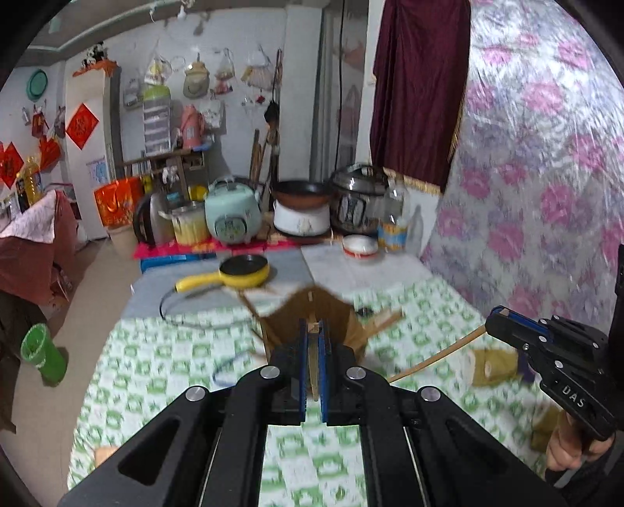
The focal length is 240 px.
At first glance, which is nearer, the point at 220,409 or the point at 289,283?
the point at 220,409

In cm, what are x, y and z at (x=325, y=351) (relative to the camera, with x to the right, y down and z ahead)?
(0.5, 3.4, 9.2)

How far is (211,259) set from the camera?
0.813 meters

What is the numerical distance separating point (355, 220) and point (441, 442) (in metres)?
0.915

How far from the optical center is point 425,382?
382 millimetres

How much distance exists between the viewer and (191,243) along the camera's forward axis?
870 mm

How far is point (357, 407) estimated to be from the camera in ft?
0.224

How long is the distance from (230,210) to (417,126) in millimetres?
769

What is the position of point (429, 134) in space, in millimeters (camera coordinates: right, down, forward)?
(410, -462, 681)

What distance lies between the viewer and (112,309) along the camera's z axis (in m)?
1.066

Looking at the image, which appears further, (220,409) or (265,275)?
(265,275)

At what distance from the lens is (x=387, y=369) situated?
1.363 ft

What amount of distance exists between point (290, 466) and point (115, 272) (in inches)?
73.16

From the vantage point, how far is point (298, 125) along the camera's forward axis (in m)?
1.915

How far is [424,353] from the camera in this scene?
44.6 centimetres

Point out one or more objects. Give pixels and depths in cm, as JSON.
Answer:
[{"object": "worktop", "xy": [163, 351], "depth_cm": 42.1}]

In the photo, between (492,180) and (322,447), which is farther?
(492,180)

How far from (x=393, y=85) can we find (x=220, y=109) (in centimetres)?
162.2
